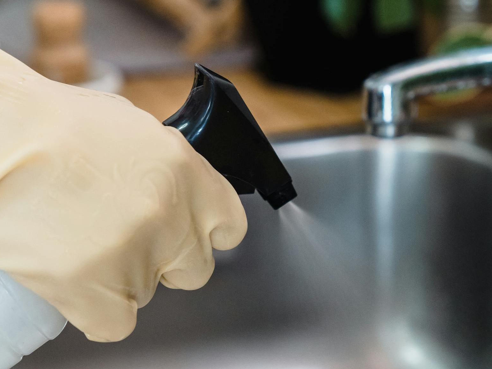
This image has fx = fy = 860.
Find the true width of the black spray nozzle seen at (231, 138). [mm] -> 28
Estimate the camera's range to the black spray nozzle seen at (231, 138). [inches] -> 15.3
